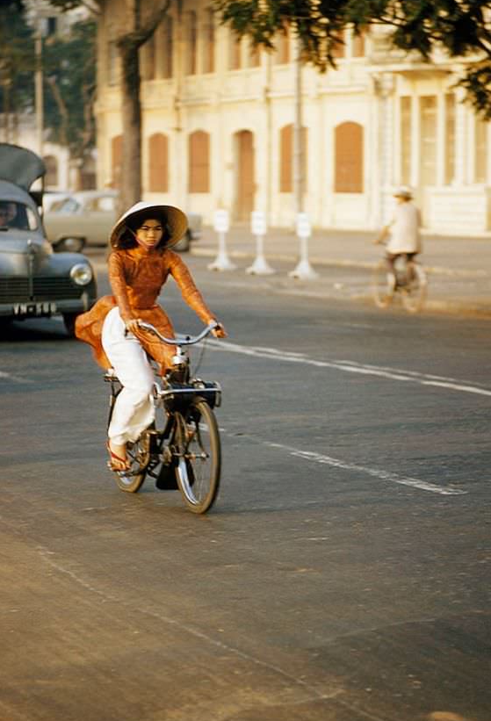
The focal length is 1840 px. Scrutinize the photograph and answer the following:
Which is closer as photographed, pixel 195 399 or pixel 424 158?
pixel 195 399

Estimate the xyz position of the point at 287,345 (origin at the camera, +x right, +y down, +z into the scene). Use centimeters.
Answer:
(45, -16, 1959)

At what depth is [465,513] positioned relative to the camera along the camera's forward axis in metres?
9.55

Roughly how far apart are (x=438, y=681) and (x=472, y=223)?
43427 mm

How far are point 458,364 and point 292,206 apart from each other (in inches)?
1644

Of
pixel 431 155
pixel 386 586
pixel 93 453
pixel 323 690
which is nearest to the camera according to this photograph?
pixel 323 690

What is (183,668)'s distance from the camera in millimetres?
6402

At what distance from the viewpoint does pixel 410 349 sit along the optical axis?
19.1 meters

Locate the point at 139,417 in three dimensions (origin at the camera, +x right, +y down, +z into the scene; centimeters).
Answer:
(-58, 31, 997)

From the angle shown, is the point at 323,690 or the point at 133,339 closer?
the point at 323,690

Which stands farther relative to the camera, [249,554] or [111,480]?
[111,480]

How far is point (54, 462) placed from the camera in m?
11.4

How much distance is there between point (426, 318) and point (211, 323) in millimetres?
14512

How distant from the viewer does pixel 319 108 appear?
5720 cm

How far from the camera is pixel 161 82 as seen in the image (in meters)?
68.1

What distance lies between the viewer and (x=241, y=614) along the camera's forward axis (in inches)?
286

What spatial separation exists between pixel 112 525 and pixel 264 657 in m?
2.83

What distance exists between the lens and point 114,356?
9948 mm

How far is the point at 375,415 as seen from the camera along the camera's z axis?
13587mm

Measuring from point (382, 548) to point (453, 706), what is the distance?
2742 mm

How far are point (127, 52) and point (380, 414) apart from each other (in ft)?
96.8

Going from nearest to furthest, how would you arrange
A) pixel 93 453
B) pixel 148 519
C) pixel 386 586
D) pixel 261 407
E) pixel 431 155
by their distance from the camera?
pixel 386 586 → pixel 148 519 → pixel 93 453 → pixel 261 407 → pixel 431 155

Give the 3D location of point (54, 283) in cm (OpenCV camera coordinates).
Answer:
(-212, -86, 2044)
